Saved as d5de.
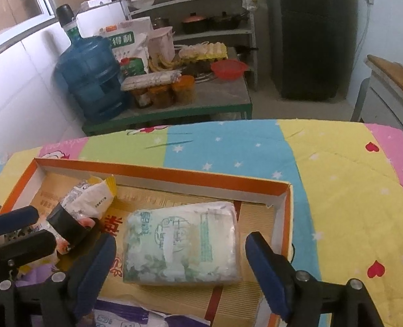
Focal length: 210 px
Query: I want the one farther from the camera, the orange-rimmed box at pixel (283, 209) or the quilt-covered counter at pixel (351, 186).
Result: quilt-covered counter
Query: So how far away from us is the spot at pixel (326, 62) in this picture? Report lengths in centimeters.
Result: 134.5
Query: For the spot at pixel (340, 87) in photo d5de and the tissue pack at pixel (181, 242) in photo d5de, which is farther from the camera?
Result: spot at pixel (340, 87) in photo d5de
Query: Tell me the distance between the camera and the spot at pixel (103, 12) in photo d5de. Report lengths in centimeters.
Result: 99.7
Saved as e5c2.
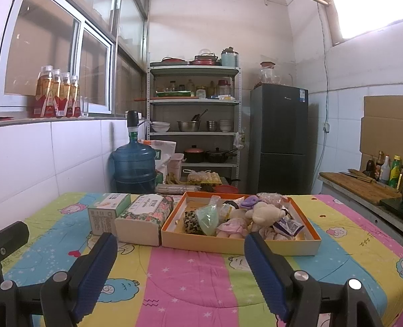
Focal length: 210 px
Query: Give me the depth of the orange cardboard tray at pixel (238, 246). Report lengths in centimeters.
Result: 33.0
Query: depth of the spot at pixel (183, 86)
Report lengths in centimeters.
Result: 237.0
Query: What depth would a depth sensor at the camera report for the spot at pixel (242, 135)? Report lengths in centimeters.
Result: 216.5
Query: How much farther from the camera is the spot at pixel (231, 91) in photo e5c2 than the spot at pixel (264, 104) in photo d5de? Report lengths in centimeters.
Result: 75.5
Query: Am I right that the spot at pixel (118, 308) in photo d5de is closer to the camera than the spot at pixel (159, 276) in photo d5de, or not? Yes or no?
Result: Yes
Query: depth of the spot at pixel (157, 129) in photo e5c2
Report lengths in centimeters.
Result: 217.1
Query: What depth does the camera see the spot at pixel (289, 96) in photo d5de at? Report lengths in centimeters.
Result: 164.1
